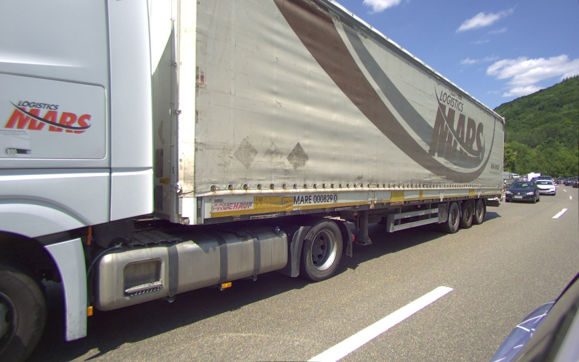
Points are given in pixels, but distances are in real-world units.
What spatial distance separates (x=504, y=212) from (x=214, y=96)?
15.1 meters

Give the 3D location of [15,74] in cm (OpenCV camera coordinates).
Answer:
(-195, -72, 216)

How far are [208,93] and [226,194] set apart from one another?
102 cm

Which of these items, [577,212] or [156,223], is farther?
[577,212]

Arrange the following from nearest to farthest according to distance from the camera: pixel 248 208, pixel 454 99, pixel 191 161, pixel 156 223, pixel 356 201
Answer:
pixel 191 161
pixel 248 208
pixel 156 223
pixel 356 201
pixel 454 99

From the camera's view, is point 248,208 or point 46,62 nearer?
point 46,62

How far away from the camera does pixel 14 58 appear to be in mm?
2167

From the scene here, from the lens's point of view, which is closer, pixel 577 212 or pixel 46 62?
pixel 46 62

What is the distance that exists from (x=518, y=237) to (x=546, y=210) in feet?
32.1

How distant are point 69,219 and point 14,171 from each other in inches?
18.8

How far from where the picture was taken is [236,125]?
3.34m

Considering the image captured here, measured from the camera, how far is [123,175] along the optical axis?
8.60 ft

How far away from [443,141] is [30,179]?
7945 millimetres

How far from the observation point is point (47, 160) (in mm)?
2274

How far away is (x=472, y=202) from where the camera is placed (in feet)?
31.0

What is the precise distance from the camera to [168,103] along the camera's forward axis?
3091 mm

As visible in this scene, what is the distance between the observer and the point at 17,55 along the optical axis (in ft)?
7.07

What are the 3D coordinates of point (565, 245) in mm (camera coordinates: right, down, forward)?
(6291, 1467, 6718)

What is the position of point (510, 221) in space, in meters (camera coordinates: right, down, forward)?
(8.01, 1.50, 10.65)

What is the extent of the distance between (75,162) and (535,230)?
11033 mm

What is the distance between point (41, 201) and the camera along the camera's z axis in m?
2.25

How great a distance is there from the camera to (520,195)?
20.0m

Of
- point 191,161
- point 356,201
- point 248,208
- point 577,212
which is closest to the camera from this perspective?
point 191,161
